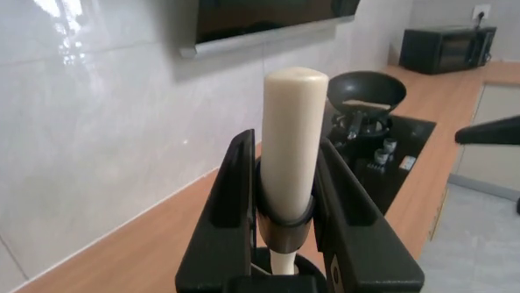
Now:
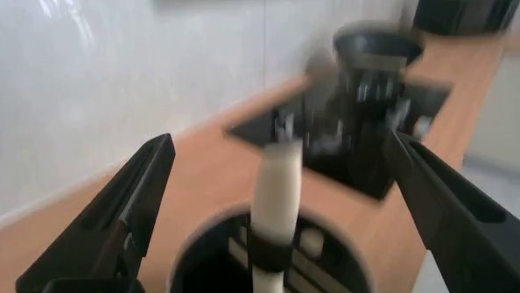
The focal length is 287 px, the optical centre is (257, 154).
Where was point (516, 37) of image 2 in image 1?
[495, 69]
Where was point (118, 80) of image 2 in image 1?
[144, 139]
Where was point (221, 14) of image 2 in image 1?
[226, 76]
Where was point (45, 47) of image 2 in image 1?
[90, 121]
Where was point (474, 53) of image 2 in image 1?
[457, 86]
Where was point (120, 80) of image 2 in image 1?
[145, 139]
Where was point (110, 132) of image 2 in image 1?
[137, 182]
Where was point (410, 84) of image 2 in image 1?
[397, 121]
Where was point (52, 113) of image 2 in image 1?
[92, 172]
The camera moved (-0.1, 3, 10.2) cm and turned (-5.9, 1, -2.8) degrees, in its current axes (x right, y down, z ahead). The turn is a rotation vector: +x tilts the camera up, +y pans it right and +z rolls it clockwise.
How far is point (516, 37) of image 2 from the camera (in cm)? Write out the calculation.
Match in image 1: (495, 69)
Lens distortion: too large to triangulate
Depth ≈ 151.1 cm
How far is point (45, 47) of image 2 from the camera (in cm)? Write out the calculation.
Match in image 1: (90, 121)
Lens distortion: small
Without the rotation = (90, 121) rotated by (5.9, -1, 2.8) degrees = (83, 82)
Shift in x = 83 - 45 = 38 px
Pixels from centre = 83 - 257 = -174 px
Depth = (focal length × move right - pixels from centre × move ahead) / shift = (287 × (-0.1) - (-174) × 10.2) / 38 = (-28.7 - (-1774.8)) / 38 = 1746.1 / 38 = 45.9 cm
